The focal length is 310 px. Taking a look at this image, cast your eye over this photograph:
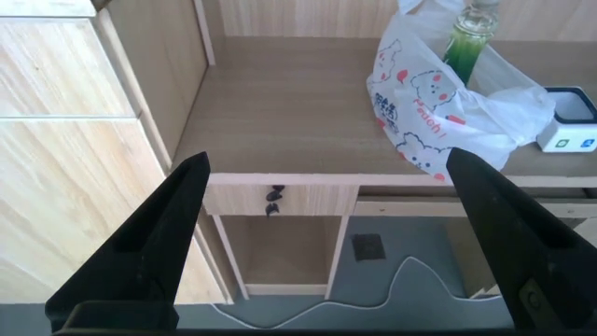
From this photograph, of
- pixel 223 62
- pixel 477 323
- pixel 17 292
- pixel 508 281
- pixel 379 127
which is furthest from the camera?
pixel 477 323

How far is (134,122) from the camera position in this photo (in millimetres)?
431

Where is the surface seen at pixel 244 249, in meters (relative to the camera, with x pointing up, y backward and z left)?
(-0.220, -0.968, 0.167)

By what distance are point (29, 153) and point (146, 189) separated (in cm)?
17.4

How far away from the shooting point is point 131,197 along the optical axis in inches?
22.21

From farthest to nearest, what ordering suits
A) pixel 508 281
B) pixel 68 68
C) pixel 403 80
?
pixel 403 80 > pixel 68 68 > pixel 508 281

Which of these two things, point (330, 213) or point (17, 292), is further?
point (17, 292)

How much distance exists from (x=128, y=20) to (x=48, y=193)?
0.365m

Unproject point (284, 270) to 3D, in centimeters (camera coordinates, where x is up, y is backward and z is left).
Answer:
(-29.6, -100.7, 4.4)

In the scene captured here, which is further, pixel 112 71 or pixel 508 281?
pixel 112 71

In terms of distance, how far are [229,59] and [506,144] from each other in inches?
21.97

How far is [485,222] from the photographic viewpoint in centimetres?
10.2

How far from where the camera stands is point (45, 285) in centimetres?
86.0

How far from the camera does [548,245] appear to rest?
0.271 ft

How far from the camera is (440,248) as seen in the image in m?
1.150

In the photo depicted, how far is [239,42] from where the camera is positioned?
0.728 m

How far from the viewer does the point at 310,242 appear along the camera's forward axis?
1057 mm

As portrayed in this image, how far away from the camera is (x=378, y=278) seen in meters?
1.091

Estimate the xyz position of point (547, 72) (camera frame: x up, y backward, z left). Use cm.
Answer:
(23.7, -67.6, -54.7)

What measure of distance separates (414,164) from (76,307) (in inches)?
19.59

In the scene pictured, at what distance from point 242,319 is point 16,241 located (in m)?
0.645

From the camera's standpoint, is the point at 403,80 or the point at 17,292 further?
the point at 17,292

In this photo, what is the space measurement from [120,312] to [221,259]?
2.680ft
